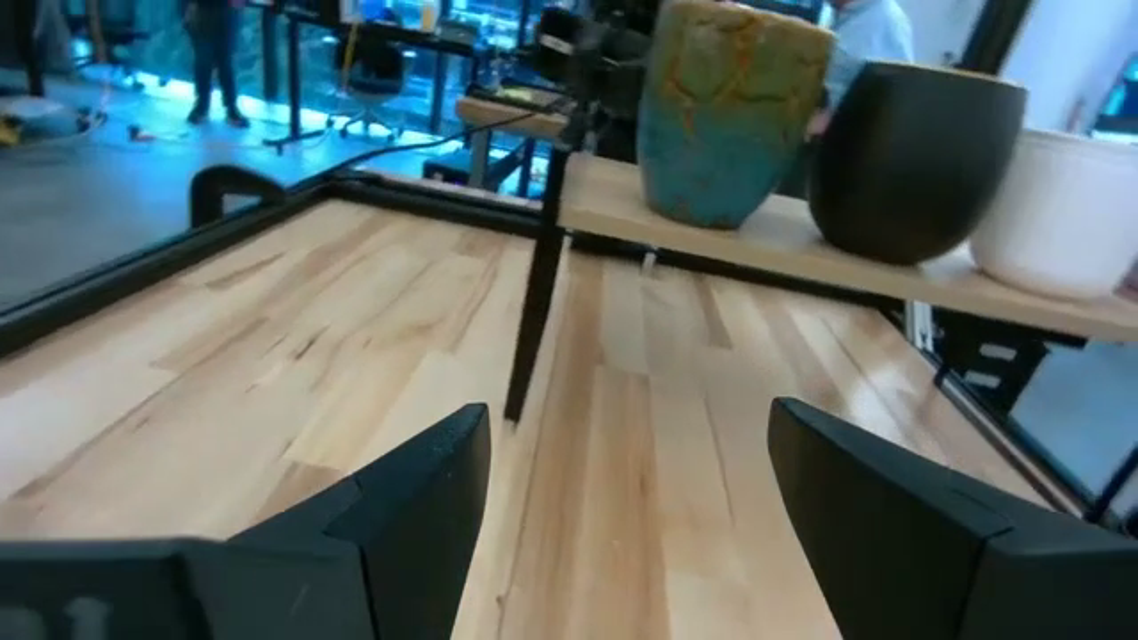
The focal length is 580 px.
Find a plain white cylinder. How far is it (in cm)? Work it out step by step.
Position in the image: (1057, 233)
Endpoints: (1046, 293), (1074, 137)
Apparent span = √((1074 − 1046)² + (293 − 137)²) = 158 px
True span ≈ 9.4 cm
Depth = focal length × true span ÷ apparent span = 580 × 9.4 ÷ 158 = 34.5 cm
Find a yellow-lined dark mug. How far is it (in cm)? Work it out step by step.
Position in the image: (918, 141)
Endpoints: (882, 260), (940, 69)
Apparent span = √((940 − 882)² + (260 − 69)²) = 200 px
True span ≈ 11.1 cm
Depth = focal length × true span ÷ apparent span = 580 × 11.1 ÷ 200 = 32.2 cm
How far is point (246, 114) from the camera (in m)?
4.176
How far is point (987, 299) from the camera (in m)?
0.348
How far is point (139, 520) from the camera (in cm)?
26.4
